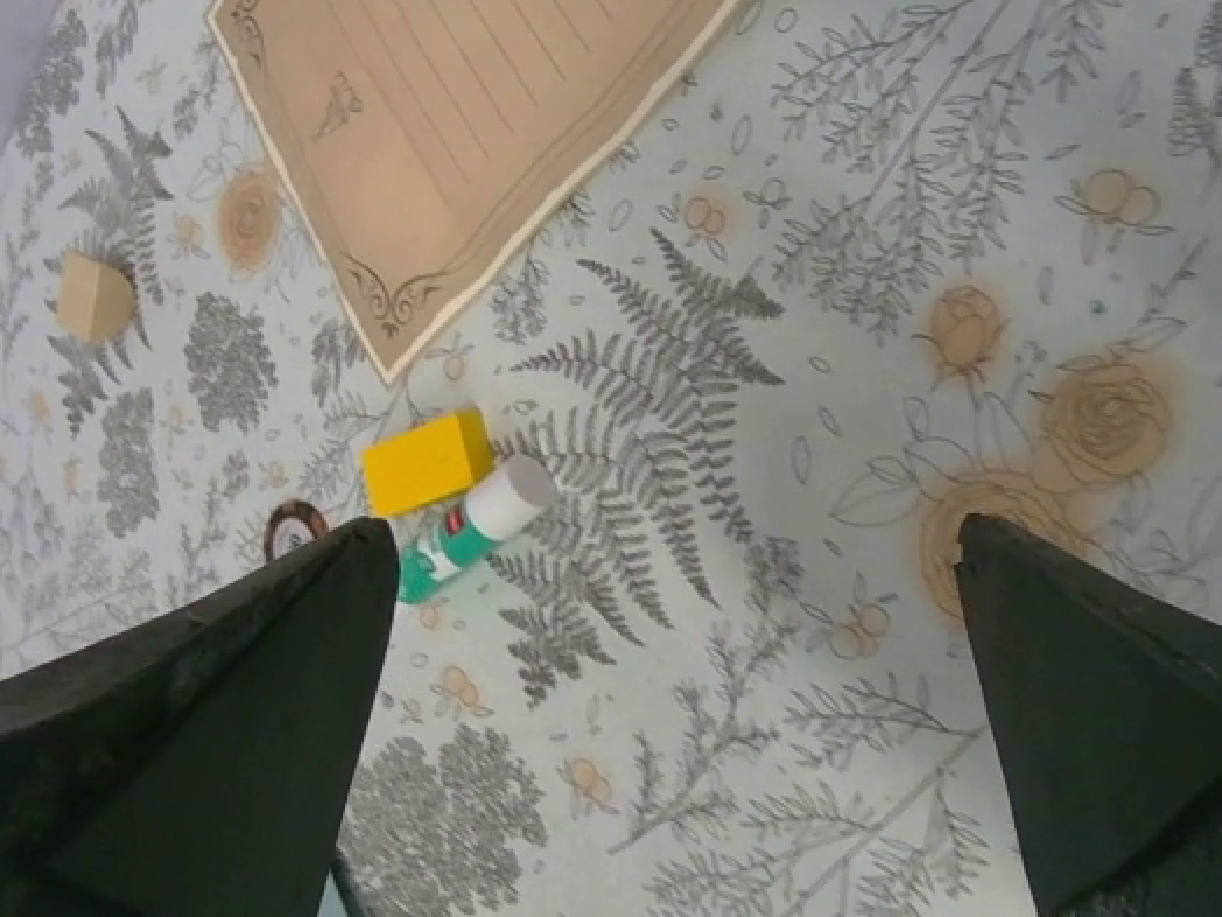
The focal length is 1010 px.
- the small yellow rectangular block at x=427, y=465_width: 2.5 centimeters
- camera depth of the glue stick: 30.6 centimeters
